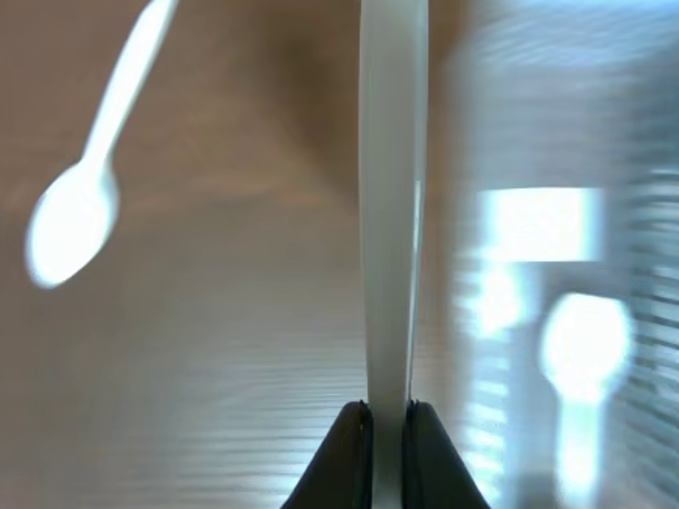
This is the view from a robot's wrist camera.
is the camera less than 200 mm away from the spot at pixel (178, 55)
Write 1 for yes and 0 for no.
0
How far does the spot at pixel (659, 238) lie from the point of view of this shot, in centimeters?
roughly 31.8 cm
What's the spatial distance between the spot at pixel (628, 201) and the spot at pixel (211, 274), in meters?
roughly 0.269 m
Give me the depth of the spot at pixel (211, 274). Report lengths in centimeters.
roughly 30.3 cm
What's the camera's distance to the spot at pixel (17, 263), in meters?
roughly 0.295 m
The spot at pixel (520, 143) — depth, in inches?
roughly 12.3 in
